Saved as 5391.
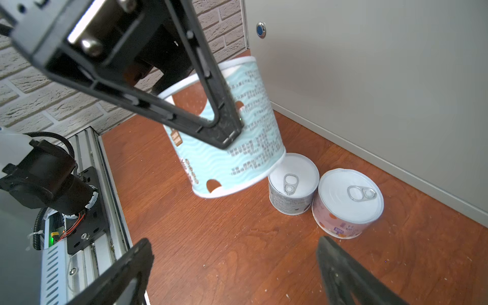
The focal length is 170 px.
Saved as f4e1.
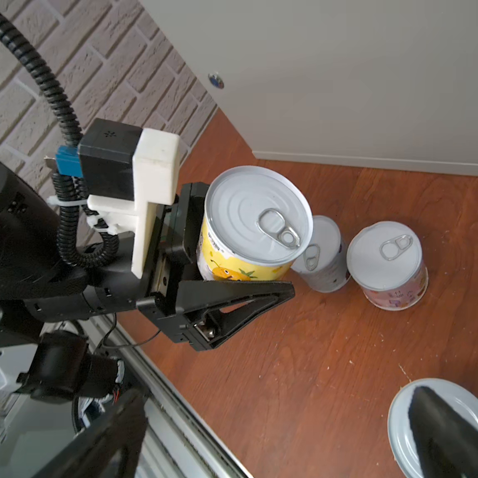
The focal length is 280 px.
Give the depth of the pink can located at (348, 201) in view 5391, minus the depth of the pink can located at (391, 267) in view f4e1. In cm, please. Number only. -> -6.0
